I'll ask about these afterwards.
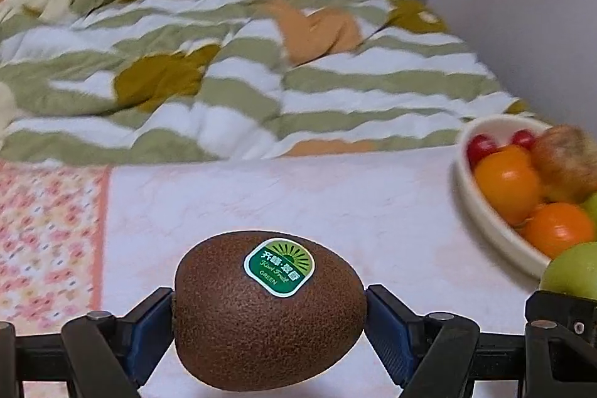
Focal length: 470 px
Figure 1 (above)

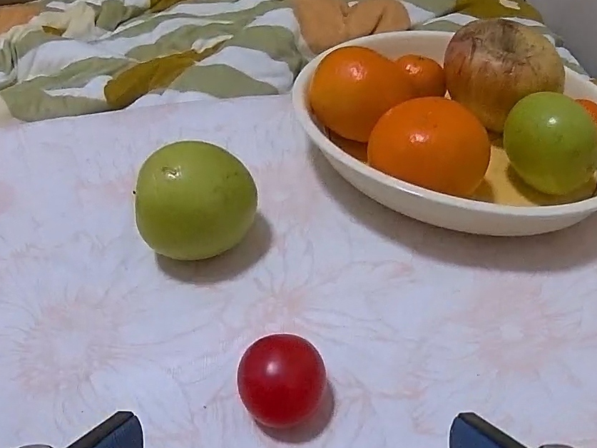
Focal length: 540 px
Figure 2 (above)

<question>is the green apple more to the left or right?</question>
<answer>left</answer>
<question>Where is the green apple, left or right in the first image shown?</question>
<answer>right</answer>
